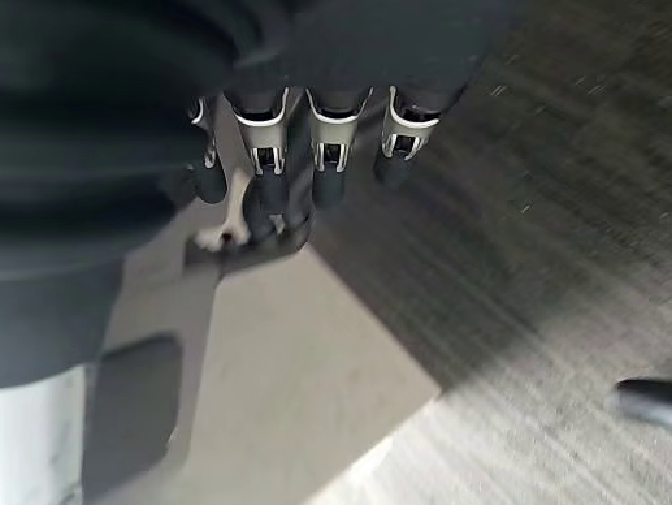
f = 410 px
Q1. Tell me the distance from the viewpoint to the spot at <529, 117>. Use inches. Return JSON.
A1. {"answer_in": 26}

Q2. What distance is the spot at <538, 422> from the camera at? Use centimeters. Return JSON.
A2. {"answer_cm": 78}

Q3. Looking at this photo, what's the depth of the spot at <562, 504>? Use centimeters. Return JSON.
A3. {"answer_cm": 79}

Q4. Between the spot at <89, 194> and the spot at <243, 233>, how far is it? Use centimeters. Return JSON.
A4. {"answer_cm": 49}

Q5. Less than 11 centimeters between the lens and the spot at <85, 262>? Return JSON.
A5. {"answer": true}

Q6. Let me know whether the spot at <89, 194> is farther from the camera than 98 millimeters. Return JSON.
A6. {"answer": false}

